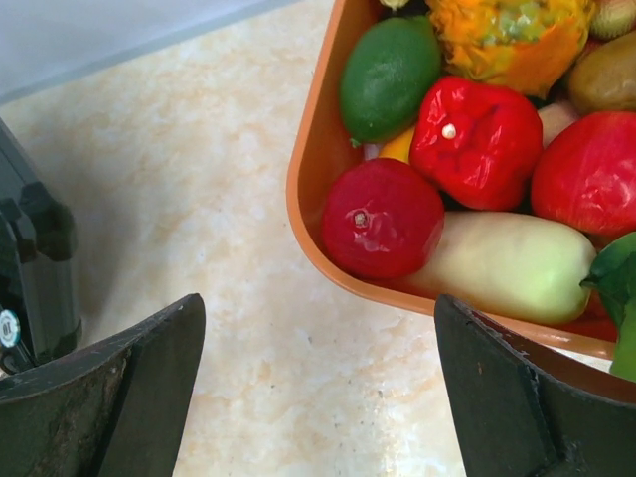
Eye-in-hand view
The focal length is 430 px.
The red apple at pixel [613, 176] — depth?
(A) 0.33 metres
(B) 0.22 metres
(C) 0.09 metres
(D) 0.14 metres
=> B
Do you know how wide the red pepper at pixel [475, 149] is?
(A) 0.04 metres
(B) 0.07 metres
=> B
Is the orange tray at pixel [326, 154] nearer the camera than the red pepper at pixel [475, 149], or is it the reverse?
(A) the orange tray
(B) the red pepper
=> B
